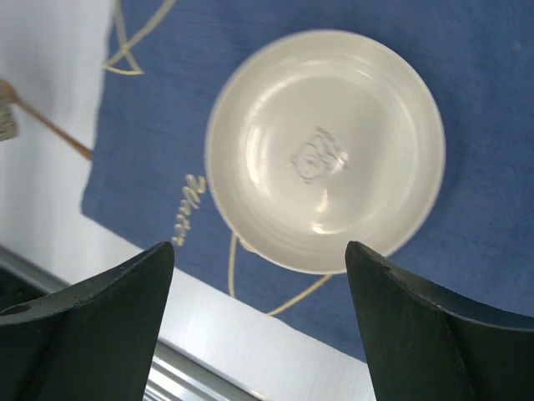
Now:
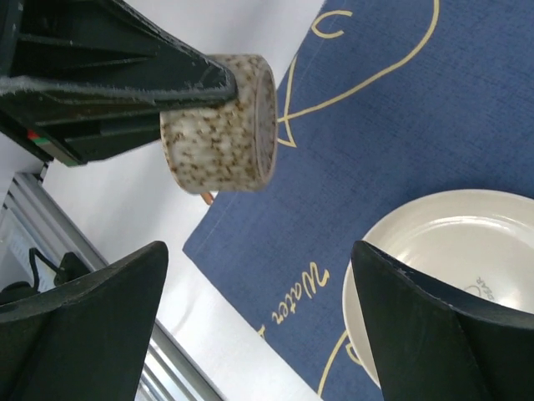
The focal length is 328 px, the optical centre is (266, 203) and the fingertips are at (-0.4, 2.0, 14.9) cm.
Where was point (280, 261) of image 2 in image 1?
[164, 186]
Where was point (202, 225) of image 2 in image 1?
[91, 182]
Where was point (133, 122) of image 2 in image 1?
out of view
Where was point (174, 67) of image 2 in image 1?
out of view
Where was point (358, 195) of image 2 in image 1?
[204, 95]
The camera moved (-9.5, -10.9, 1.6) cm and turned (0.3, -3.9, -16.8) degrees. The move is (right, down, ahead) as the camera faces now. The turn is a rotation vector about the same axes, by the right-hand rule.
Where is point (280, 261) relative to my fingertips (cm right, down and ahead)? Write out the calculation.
Match in image 1: (164, 186)
Lens distortion: small
With the camera's turn undone = (164, 186) rotated by (-0.3, 3.9, 16.8) degrees = (197, 163)
Disparity in y = 163 − 261 = -98 px
Pixels from centre = 163 − 203 = -40 px
Depth = (focal length × move down − pixels from centre × move ahead) ÷ disparity = (328 × (-10.9) − (-40) × 1.6) ÷ (-98) = (-3575.2 − (-64)) ÷ (-98) = -3511.2 ÷ (-98) = 35.8 cm
Right of the camera = (x − centre x) × depth ÷ focal length = (280 − 266) × 35.8 ÷ 328 = 1.5 cm
Down from the camera = (y − centre y) × depth ÷ focal length = (261 − 203) × 35.8 ÷ 328 = 6.3 cm
Offset = (right, down, depth) − fingertips = (1.5, 6.3, 35.8) − (-0.4, 2.0, 14.9) = (1.9, 4.3, 20.9) cm
If I closed now, would that point be between the fingertips? no
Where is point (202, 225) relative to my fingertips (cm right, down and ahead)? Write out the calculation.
Match in image 1: (91, 182)
Lens distortion: small
With the camera's turn undone = (91, 182) rotated by (-0.3, 3.9, 16.8) degrees = (131, 139)
Disparity in y = 139 − 225 = -86 px
Pixels from centre = 139 − 203 = -64 px
Depth = (focal length × move down − pixels from centre × move ahead) ÷ disparity = (328 × (-10.9) − (-64) × 1.6) ÷ (-86) = (-3575.2 − (-102.4)) ÷ (-86) = -3472.8 ÷ (-86) = 40.4 cm
Right of the camera = (x − centre x) × depth ÷ focal length = (202 − 266) × 40.4 ÷ 328 = -7.9 cm
Down from the camera = (y − centre y) × depth ÷ focal length = (225 − 203) × 40.4 ÷ 328 = 2.7 cm
Offset = (right, down, depth) − fingertips = (-7.9, 2.7, 40.4) − (-0.4, 2.0, 14.9) = (-7.5, 0.7, 25.5) cm
If I closed now, would that point be between the fingertips? no
